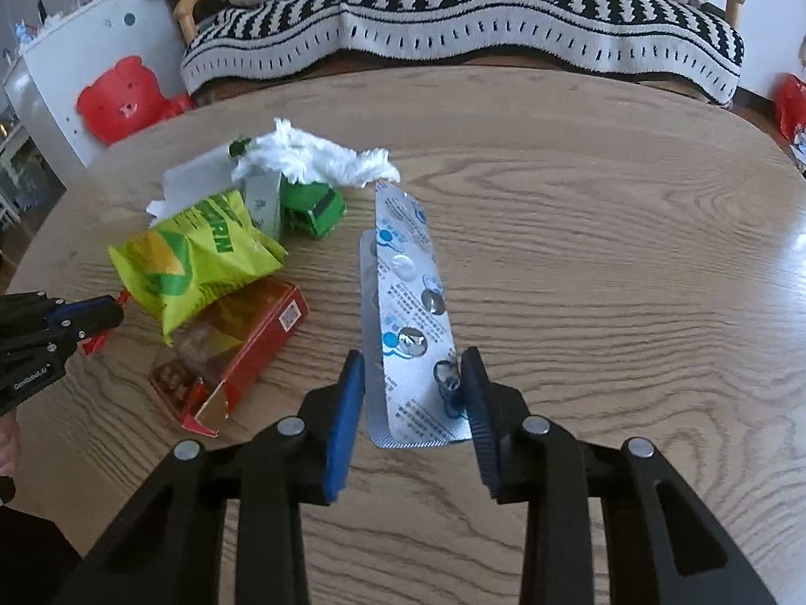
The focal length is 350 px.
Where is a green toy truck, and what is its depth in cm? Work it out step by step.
Pixel: (316, 206)
Edge pixels: (308, 236), (315, 183)
Apparent span = sqrt((315 - 308)**2 + (236 - 183)**2) = 53 px
Actual span ~ 3.4 cm
Distance from the camera = focal length * actual span / apparent span = 350 * 3.4 / 53 = 22.5 cm
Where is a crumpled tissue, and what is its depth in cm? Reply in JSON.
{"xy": [314, 162], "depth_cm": 21.4}
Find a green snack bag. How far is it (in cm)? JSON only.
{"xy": [199, 253], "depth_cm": 14.1}
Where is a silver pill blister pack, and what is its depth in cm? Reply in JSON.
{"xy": [405, 271], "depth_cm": 13.4}
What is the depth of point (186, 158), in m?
0.33
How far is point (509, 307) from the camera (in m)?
0.17
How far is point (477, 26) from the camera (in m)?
0.65
